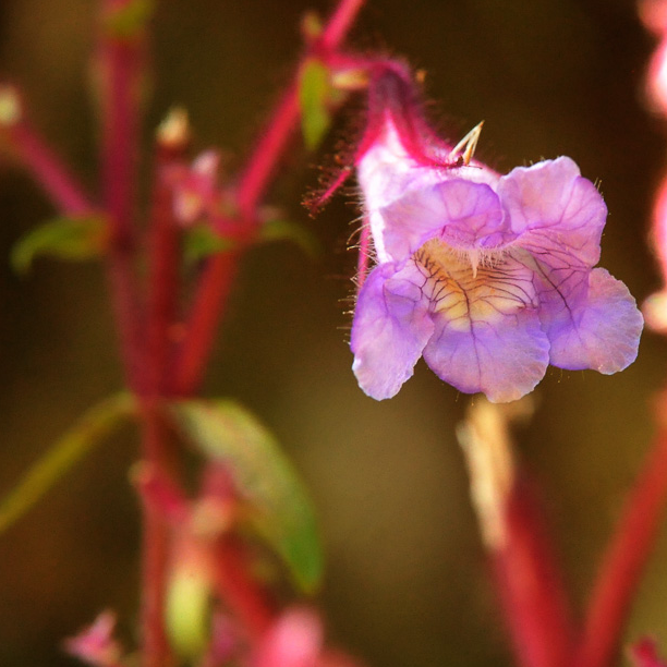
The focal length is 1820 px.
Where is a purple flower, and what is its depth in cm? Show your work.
Pixel: (478, 266)
Edges: (358, 156), (615, 371)
Span in pixels = sqrt((615 - 358)^2 + (371 - 156)^2) = 335 px
Real span: about 3.1 cm
Distance from the camera = focal length * real span / span in pixels = 1820 * 3.1 / 335 = 16.8 cm
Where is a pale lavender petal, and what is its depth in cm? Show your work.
Pixel: (388, 328)
Edges: (377, 398), (401, 262)
Span in pixels = sqrt((401 - 377)^2 + (398 - 262)^2) = 138 px
Real span: about 1.3 cm
Distance from the camera = focal length * real span / span in pixels = 1820 * 1.3 / 138 = 17.1 cm
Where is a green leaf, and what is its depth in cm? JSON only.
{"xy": [32, 483], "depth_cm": 20.0}
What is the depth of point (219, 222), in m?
0.187
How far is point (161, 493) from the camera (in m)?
0.206
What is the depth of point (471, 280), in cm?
17.7
